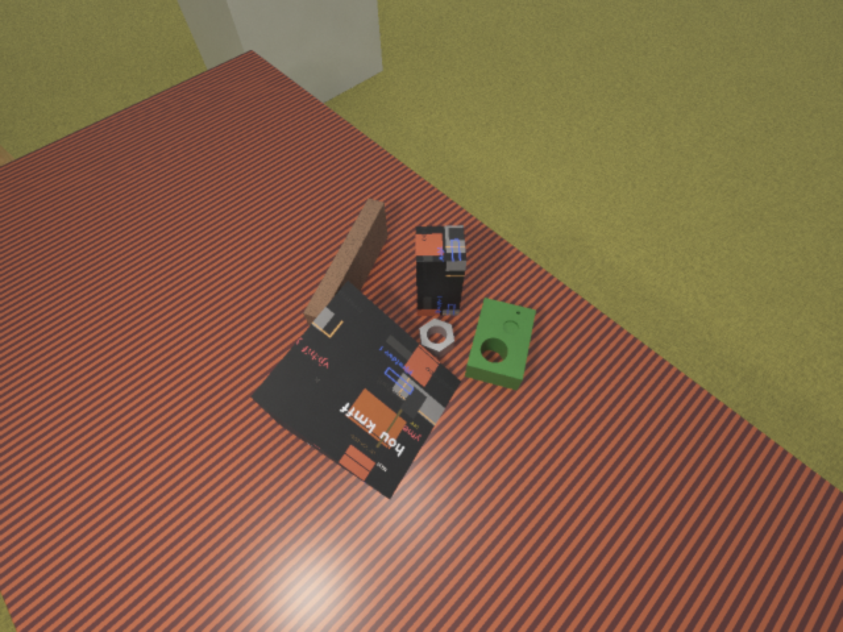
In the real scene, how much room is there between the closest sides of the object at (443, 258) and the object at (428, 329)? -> 1.5 centimetres
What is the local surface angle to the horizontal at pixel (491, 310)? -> 0°
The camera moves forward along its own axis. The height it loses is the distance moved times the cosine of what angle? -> 29°
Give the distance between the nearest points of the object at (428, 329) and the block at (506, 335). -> 2.1 centimetres
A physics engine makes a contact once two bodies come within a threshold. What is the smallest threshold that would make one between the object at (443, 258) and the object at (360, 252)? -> 6.6 centimetres
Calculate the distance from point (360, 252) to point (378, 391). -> 17.3 centimetres
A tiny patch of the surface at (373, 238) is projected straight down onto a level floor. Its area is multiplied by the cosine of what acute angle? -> 89°
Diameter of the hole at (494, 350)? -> 3.1 centimetres
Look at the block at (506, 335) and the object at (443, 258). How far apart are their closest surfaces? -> 2.6 centimetres
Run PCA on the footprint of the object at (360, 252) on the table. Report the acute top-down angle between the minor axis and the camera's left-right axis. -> 20°
